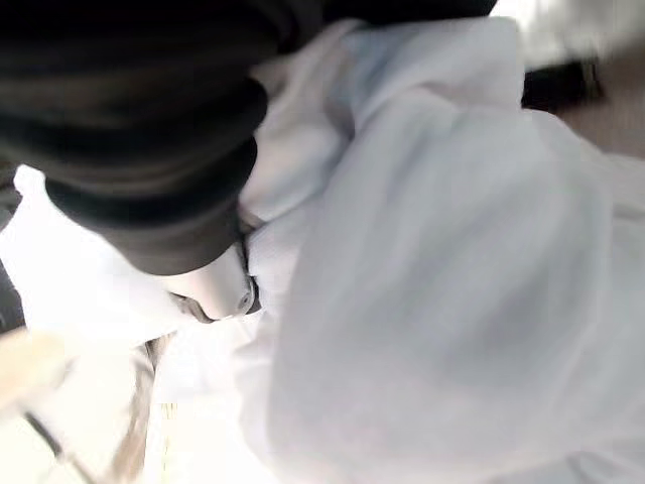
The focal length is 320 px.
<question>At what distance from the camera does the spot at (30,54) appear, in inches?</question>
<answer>3.0 in</answer>
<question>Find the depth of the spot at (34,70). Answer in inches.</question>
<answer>3.2 in</answer>
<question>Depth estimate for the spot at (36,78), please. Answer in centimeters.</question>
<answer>8.4 cm</answer>
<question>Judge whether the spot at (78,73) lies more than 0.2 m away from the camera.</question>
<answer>no</answer>
